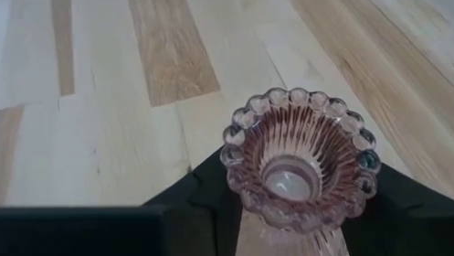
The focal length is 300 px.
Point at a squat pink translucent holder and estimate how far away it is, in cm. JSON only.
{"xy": [300, 159], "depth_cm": 8.6}
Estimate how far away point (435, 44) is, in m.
0.245
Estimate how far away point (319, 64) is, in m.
0.220
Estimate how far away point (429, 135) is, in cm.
19.1
